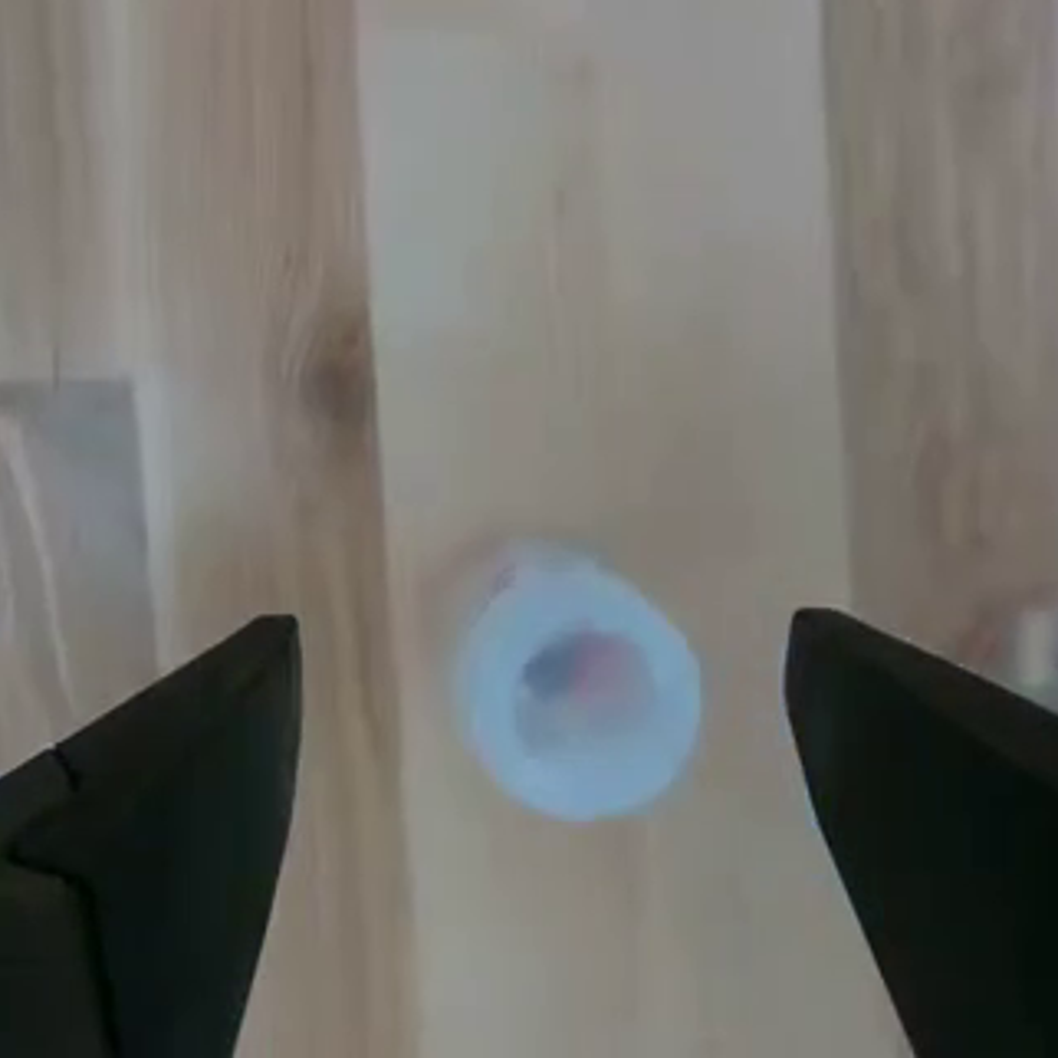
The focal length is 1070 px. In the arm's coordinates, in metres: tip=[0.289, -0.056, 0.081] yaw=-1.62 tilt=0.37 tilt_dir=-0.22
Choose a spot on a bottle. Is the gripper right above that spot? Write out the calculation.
Bottle: pixel (576, 681)
Where the gripper would land: (472, 589)
Gap right in the picture ≈ 0.020 m
Gap up in the picture ≈ -0.018 m
Picture right, in the arm's axes = (cos(yaw), sin(yaw)) = (cos(-1.62), sin(-1.62)) = (-0.049, -0.999)
Picture up, in the arm's axes = (-sin(yaw), cos(yaw)) = (0.999, -0.049)
Move = gap right × picture right + gap up × picture up = 0.020 × (-0.049, -0.999) + (-0.018) × (0.999, -0.049) = (-0.019, -0.019) m
Goal = tip + move = (0.289, -0.056) + (-0.019, -0.019) = (0.270, -0.075) m
Distance to move = √((-0.019)² + (-0.019)²) = 0.027 m
Lined up (within 0.02 m)? 0.027 ≥ 0.02, so no
